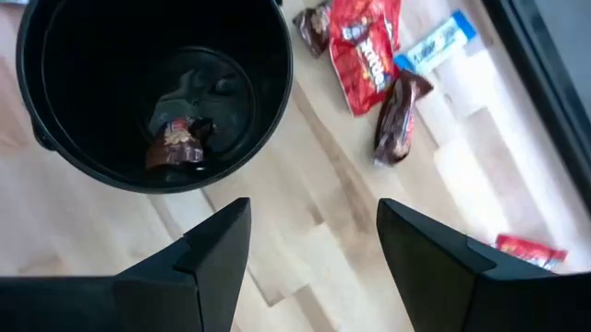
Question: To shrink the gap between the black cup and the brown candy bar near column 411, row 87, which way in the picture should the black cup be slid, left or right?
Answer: right

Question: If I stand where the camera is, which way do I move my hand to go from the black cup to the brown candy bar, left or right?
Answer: right

